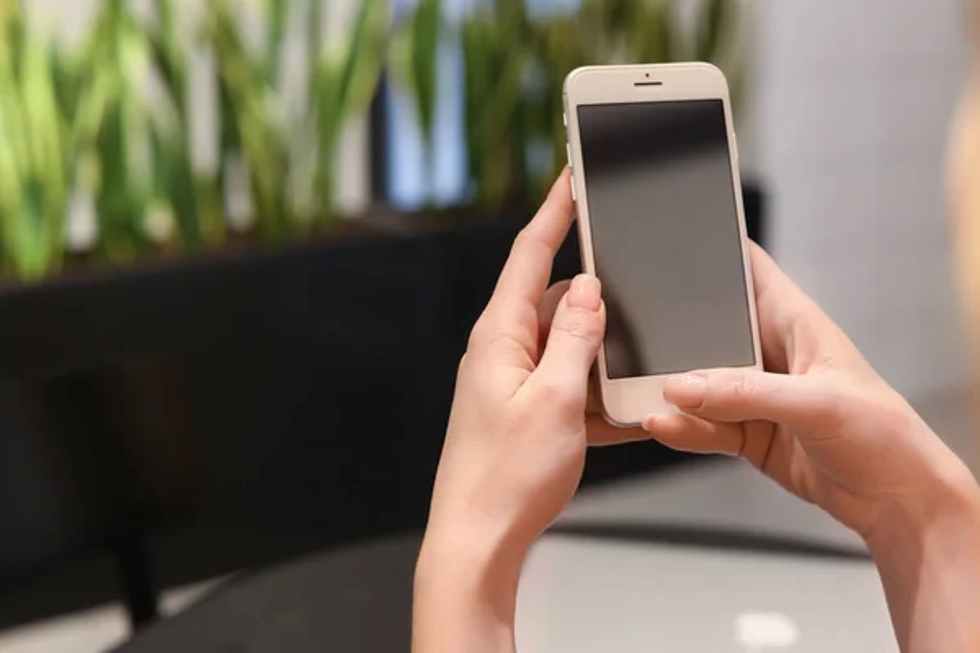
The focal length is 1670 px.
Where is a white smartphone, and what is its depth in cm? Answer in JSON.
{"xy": [660, 227], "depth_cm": 64.8}
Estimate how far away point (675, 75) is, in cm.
66.4
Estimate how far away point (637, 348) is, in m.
0.635
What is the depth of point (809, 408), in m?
0.573
